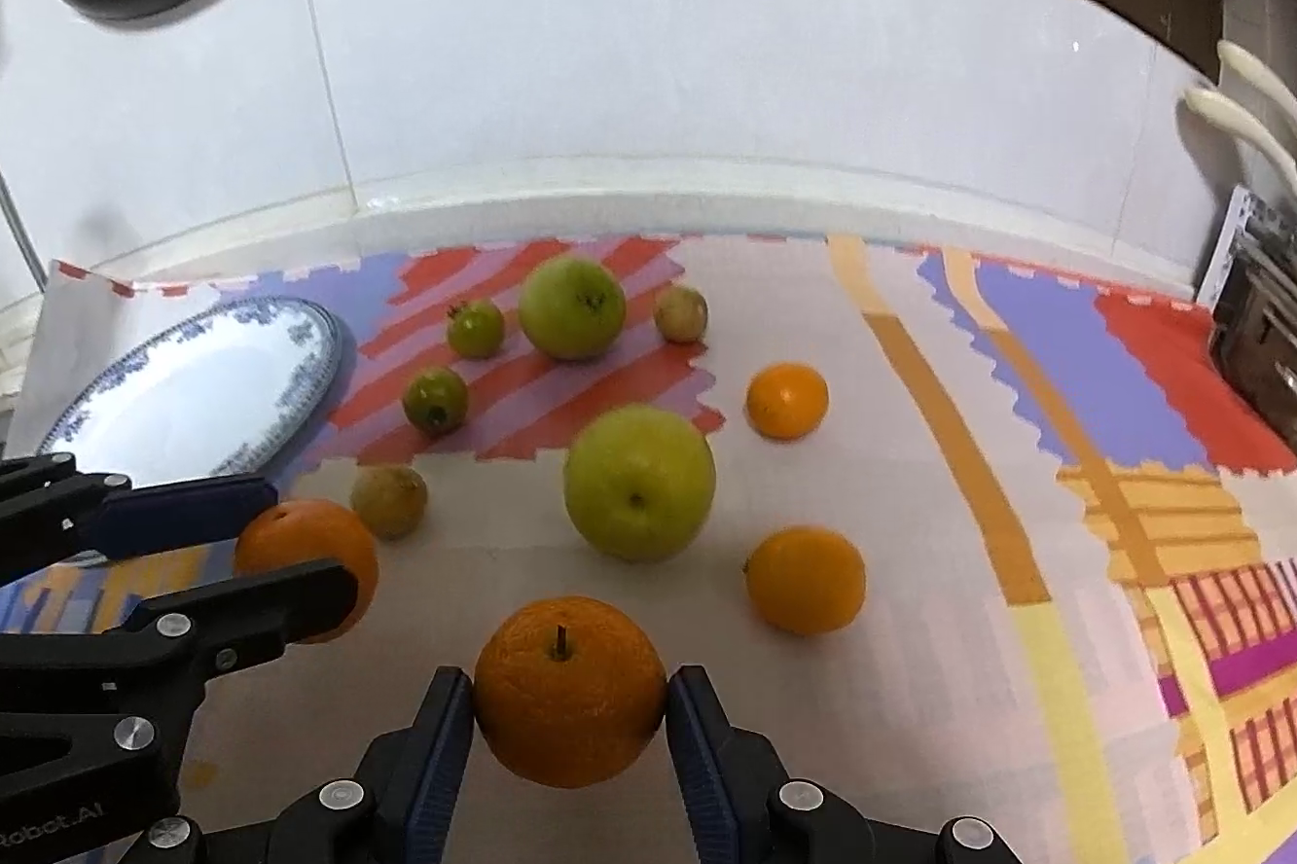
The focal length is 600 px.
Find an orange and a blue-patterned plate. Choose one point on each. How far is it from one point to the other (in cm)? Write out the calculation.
Orange: pixel (568, 678), depth ≈ 10.8 cm
Blue-patterned plate: pixel (217, 393), depth ≈ 28.9 cm
Gap in the image plane ≈ 22.1 cm
Depth gap = 28.9 − 10.8 = 18.1 cm
Total distance = √(gap in the image plane² + depth gap²) = √(22.1² + 18.1²) = 28.6 cm
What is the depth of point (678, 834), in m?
0.141
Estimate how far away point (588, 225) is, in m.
0.345
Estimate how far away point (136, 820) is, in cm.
6.6
